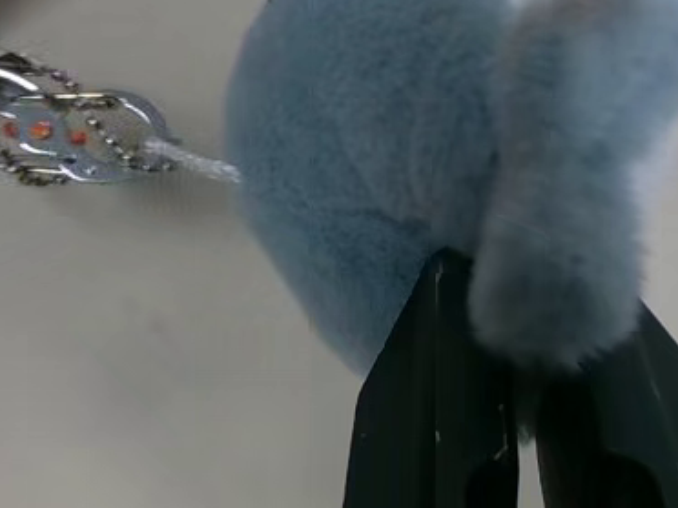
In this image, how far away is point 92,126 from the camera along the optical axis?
5.42 inches

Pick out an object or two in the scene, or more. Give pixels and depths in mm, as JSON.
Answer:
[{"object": "pale grey-blue plush ball", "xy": [429, 113], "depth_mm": 83}]

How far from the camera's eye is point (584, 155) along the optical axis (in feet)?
0.21

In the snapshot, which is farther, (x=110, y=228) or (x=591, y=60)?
(x=110, y=228)

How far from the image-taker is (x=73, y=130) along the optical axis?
0.448 feet

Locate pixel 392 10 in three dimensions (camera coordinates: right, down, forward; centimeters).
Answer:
(0.7, -3.1, 8.9)

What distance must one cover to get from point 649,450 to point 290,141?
0.198 ft

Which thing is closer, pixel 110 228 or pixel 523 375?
pixel 523 375

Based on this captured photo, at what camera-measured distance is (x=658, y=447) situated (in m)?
0.06

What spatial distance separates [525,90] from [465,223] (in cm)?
1.8

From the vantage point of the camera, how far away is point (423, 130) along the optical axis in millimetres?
84

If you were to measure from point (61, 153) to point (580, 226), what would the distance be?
0.10m

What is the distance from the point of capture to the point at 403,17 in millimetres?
88

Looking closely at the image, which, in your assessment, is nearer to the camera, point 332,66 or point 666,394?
point 666,394

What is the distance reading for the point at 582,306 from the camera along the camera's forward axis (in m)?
0.06

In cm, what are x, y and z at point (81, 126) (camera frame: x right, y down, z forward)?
(-4.7, -2.4, 13.7)

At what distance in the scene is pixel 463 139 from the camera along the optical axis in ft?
0.26
